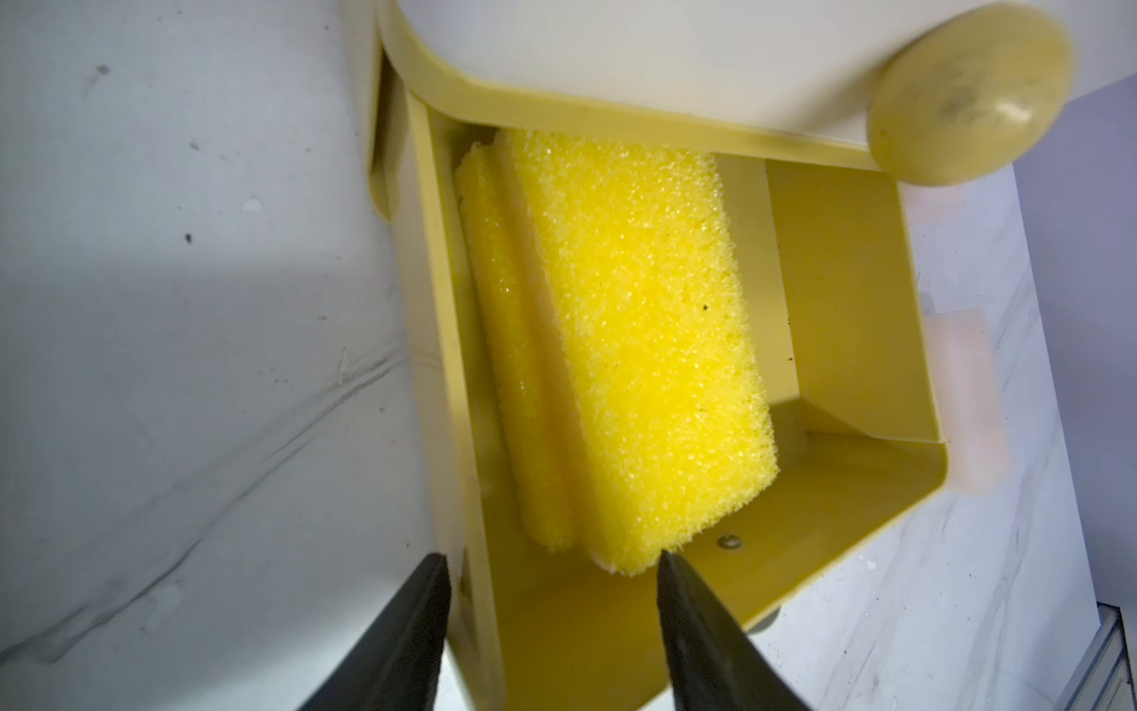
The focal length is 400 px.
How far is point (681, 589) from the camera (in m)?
0.081
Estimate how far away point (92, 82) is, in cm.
10.1
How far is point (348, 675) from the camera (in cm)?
6.1
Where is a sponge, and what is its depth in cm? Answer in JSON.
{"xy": [610, 240], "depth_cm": 10.8}
